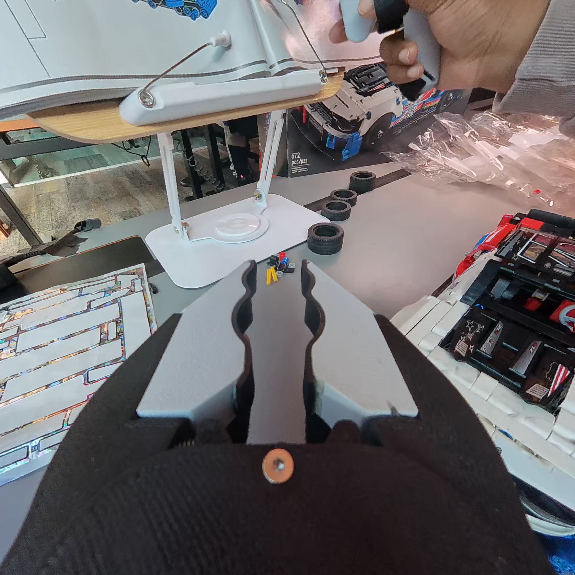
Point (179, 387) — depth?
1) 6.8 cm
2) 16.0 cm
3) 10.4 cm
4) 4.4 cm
1
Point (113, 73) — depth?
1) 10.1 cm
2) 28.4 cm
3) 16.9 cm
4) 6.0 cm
3
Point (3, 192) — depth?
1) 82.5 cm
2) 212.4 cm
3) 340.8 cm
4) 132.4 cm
4
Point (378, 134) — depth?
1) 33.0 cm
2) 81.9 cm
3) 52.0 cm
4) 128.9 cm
3
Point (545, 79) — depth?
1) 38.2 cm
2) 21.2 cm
2
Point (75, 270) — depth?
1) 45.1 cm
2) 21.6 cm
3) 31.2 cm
3
